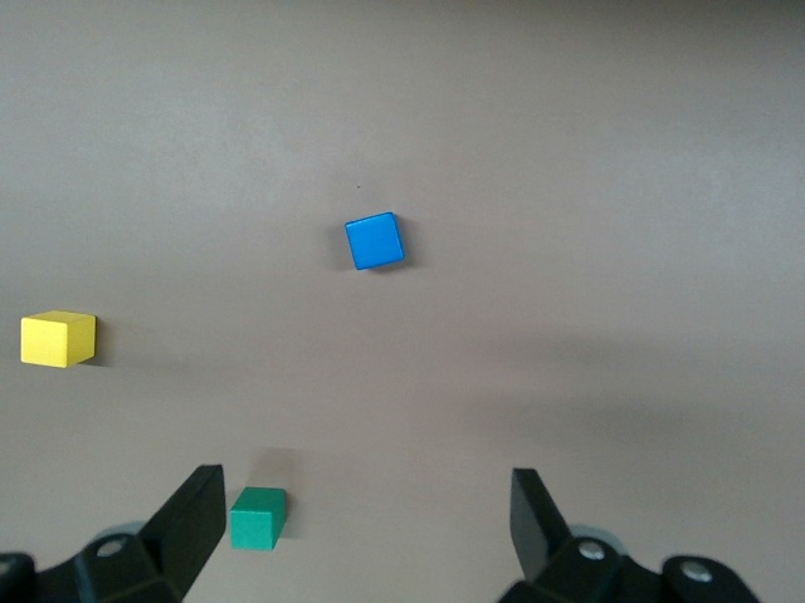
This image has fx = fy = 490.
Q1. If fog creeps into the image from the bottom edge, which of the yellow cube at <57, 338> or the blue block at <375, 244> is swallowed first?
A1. the yellow cube

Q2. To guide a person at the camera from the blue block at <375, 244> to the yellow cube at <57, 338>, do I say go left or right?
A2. left

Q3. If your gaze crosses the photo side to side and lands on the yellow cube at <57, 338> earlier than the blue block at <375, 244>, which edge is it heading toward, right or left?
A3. right

